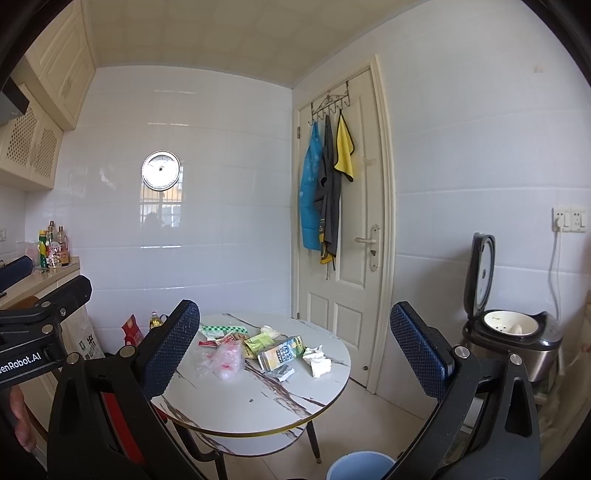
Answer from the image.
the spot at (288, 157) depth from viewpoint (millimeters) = 1885
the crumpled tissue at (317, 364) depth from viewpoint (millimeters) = 448
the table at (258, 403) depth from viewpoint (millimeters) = 344
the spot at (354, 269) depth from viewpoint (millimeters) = 1316
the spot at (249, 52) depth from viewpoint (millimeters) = 1305
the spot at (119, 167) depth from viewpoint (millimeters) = 1184
